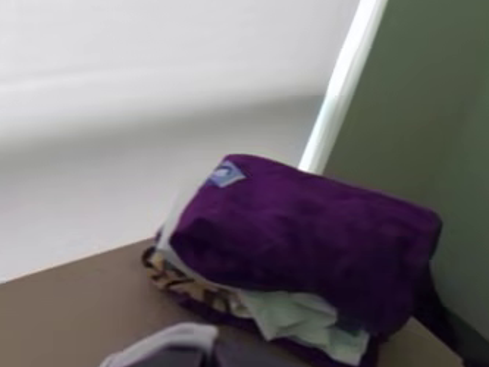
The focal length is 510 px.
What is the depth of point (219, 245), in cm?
55.2
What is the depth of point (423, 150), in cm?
152.0
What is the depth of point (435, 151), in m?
1.62
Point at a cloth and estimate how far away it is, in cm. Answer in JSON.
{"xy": [282, 231], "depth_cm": 55.5}
